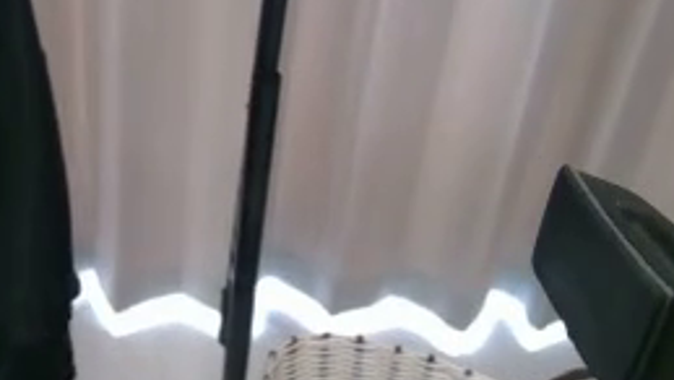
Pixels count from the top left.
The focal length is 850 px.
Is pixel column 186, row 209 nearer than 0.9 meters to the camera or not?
No.
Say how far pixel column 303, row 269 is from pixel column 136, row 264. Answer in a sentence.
Taking depth into account, pixel column 303, row 269 and pixel column 136, row 264 are 0.28 meters apart.
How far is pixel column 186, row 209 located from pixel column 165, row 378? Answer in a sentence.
The distance of pixel column 186, row 209 from pixel column 165, row 378 is about 0.32 meters.
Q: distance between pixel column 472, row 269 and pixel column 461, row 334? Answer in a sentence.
distance from pixel column 472, row 269 to pixel column 461, row 334 is roughly 0.14 meters
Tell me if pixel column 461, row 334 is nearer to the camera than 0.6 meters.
No.
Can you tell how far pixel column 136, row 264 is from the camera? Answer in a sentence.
The depth of pixel column 136, row 264 is 1.26 meters.
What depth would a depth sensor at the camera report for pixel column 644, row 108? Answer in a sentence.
Looking through the camera, pixel column 644, row 108 is about 1.32 meters away.
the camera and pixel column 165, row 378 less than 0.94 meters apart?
No.
